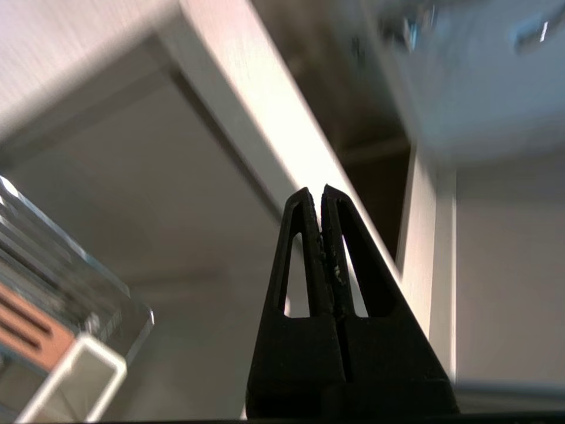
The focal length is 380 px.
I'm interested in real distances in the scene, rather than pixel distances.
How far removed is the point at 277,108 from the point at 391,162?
0.521 m

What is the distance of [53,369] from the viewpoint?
43.3 centimetres

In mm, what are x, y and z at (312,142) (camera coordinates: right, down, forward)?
(36, -86, 475)

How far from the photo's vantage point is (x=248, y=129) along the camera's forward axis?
0.375m

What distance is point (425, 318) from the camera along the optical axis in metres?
0.673

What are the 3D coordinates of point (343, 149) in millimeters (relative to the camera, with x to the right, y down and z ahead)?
(153, -158, 974)

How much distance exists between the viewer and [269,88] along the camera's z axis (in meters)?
0.406

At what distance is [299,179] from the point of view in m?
0.425

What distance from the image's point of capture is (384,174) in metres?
0.851

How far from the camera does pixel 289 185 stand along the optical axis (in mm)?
416

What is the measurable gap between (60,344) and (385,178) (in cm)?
66.6

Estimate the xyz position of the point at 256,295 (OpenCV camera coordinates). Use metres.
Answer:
(-0.047, 0.146, 0.669)

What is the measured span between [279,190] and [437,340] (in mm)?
435

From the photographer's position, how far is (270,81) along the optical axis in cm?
41.1

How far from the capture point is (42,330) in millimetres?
435
